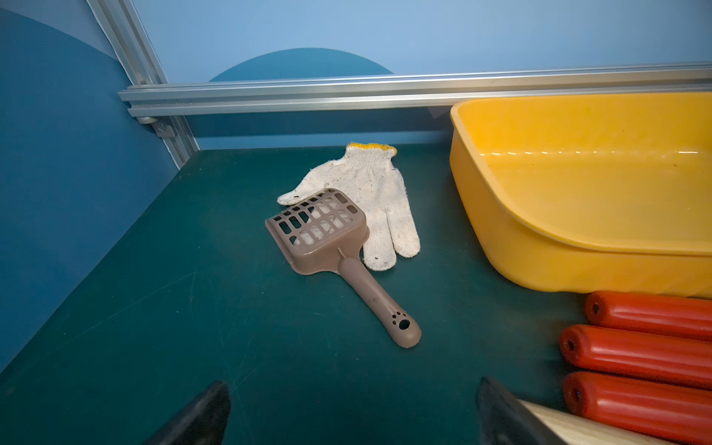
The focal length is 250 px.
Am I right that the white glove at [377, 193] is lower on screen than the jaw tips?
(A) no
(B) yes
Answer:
A
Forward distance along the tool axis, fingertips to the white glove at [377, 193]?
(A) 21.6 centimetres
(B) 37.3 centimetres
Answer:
A
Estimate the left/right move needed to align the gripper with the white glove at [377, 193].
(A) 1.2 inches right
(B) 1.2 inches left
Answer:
A
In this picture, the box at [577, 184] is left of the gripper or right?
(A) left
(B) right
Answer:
B
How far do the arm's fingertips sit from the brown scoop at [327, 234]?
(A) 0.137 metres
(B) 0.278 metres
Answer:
A
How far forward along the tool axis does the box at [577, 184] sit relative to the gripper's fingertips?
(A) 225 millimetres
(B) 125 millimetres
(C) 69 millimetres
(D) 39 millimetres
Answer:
A
